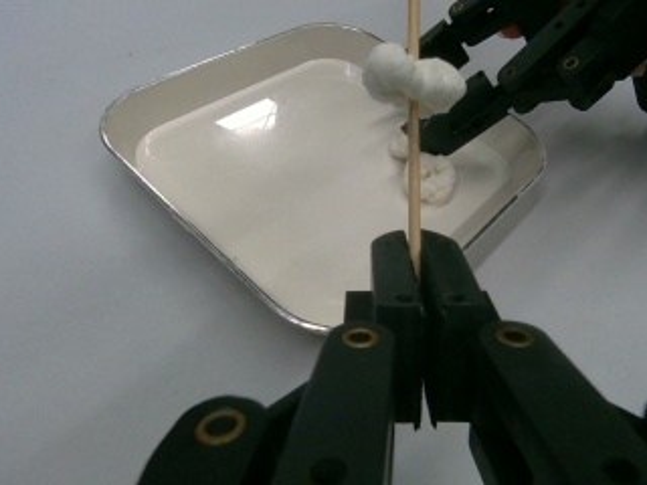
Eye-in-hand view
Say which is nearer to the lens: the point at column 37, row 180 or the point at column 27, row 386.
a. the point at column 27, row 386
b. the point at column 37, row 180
a.
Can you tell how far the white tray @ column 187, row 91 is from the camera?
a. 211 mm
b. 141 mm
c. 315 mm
a.
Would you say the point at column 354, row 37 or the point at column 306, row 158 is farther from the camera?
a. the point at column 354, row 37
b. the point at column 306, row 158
a.
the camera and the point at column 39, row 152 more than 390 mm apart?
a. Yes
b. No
b.
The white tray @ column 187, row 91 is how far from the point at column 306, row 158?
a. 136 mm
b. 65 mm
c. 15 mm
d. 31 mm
b.
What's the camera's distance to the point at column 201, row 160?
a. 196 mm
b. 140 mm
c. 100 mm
a.
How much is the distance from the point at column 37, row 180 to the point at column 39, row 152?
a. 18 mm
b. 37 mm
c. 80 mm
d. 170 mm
a.
